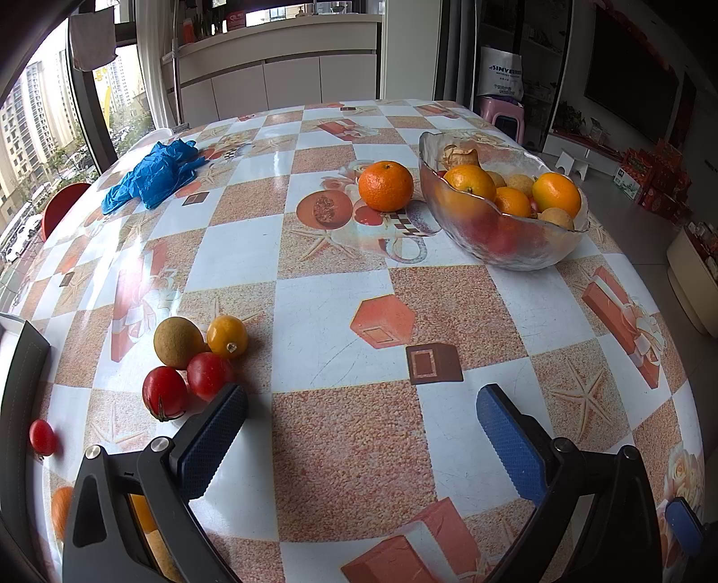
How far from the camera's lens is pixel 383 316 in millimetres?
138

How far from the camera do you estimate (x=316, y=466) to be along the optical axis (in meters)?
0.096

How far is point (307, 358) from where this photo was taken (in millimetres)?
124

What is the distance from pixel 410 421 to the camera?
0.107 metres

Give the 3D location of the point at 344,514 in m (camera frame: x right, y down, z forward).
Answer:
(-0.007, 0.079, 0.084)

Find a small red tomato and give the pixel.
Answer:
(41,437)

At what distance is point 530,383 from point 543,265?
7.4 centimetres

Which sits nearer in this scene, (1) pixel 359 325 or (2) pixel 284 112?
(1) pixel 359 325

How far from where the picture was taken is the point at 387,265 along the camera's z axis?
159 mm

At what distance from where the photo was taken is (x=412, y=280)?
15.2 centimetres

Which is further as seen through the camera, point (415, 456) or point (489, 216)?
point (489, 216)

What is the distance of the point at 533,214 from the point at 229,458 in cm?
21.7

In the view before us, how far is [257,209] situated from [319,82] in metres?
1.375

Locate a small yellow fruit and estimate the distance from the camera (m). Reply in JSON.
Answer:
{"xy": [227, 337], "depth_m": 0.113}

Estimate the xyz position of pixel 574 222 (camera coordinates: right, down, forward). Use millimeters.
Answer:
(141, -56, 137)

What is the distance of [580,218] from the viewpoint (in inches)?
5.28

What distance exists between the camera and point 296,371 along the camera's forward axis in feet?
0.393

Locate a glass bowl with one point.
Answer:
(516,242)

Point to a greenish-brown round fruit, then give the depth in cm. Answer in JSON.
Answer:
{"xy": [178, 342], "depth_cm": 10.5}

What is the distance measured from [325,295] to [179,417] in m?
0.097

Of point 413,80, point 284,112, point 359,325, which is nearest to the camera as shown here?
point 359,325
